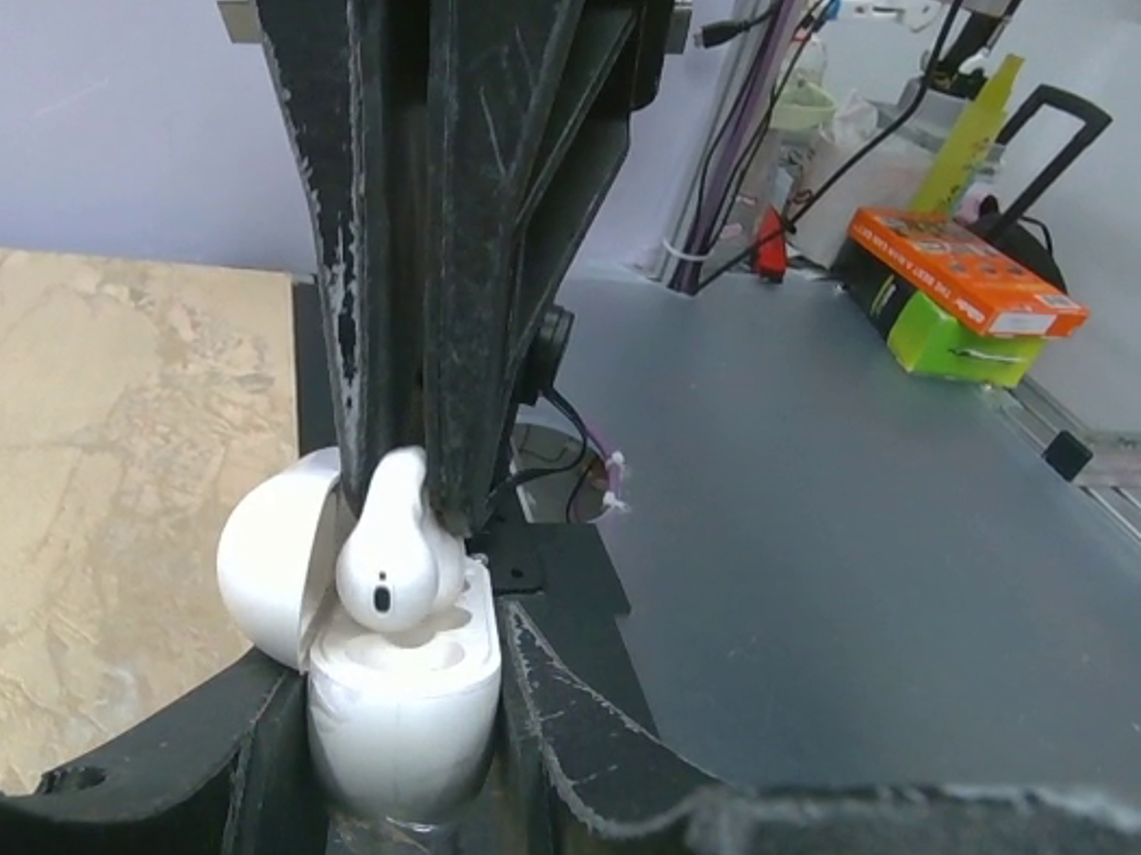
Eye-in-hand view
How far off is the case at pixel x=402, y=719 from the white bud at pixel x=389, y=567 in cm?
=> 1.8cm
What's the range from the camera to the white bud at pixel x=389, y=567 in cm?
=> 10.2cm
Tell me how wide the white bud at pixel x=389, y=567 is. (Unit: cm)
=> 1.4cm
